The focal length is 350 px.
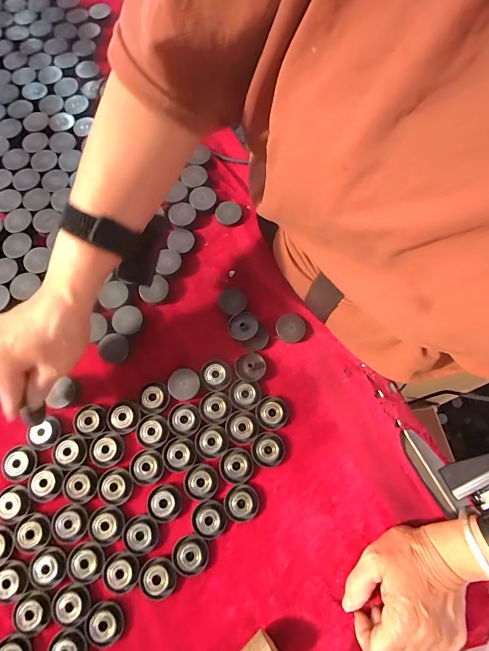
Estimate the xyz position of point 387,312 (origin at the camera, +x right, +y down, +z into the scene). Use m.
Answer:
(0.098, -0.009, 0.241)

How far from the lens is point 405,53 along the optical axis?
15.2 centimetres

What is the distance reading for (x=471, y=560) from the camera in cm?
28.4

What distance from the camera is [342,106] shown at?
180 millimetres

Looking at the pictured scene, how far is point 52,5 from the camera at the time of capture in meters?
0.54

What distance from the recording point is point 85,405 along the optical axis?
36.8 cm

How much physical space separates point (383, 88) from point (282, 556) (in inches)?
14.47

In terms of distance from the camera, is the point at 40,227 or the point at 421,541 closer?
the point at 421,541

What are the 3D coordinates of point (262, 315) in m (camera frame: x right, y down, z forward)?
(0.021, -0.011, 0.398)

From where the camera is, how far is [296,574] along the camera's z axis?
325 millimetres

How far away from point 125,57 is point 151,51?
0.03 meters

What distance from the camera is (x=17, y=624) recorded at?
0.31 m

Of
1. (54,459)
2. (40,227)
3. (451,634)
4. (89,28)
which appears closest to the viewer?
(451,634)

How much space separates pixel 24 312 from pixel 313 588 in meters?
0.35

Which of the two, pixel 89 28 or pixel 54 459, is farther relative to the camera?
pixel 89 28

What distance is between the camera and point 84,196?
258 millimetres

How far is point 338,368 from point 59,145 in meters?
0.45

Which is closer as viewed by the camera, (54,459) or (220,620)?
(220,620)

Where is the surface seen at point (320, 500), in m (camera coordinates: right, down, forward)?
(0.075, 0.172, 0.345)

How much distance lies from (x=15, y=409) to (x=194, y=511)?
18.5cm

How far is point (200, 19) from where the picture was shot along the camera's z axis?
7.59 inches

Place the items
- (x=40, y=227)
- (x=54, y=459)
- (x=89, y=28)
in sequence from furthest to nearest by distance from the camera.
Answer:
1. (x=89, y=28)
2. (x=40, y=227)
3. (x=54, y=459)

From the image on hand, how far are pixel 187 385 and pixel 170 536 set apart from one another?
14.1 cm
